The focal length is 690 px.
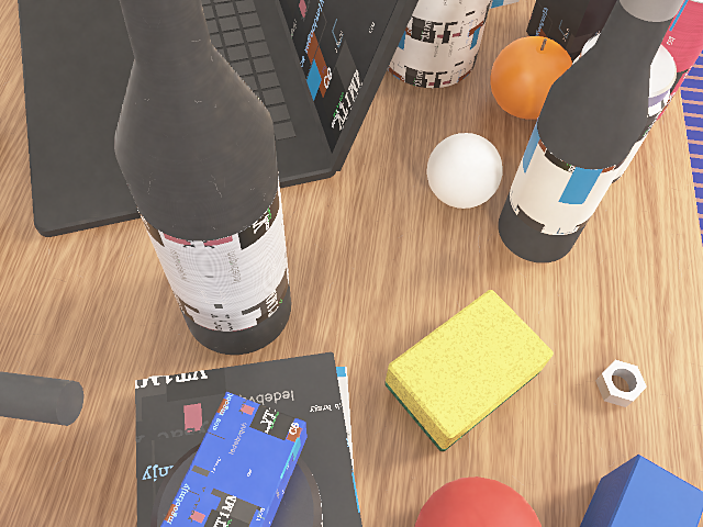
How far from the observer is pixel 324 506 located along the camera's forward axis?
0.376 metres

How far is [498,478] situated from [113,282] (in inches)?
11.77

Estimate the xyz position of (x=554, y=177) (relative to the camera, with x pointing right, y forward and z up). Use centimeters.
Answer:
(12.8, 43.5, 5.5)

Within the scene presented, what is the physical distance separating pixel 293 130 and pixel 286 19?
12.0 centimetres

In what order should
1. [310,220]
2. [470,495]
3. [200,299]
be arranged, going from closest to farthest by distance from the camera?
[470,495]
[200,299]
[310,220]

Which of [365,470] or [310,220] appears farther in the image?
[310,220]

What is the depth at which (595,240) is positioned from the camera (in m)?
0.529

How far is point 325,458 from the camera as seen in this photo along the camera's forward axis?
0.389 meters

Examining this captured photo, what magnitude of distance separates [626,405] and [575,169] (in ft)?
0.541

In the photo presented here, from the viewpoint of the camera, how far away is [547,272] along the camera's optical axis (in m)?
0.514

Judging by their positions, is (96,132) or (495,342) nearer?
(495,342)

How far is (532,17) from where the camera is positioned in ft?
2.046

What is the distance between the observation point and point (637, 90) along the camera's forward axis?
0.378 m

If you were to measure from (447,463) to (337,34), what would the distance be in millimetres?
315

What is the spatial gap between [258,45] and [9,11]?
23.9cm

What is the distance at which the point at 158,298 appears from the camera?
19.42 inches

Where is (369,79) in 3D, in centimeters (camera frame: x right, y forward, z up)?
(1.2, 46.9, 12.5)

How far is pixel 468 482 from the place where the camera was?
38.3 centimetres

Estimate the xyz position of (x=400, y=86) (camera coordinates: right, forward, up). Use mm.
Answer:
(43, 603, 155)

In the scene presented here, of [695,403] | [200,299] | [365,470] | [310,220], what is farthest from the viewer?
[310,220]

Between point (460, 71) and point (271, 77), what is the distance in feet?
0.530

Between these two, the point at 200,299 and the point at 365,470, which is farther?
the point at 365,470

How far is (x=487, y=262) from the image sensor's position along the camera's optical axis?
51.6 cm
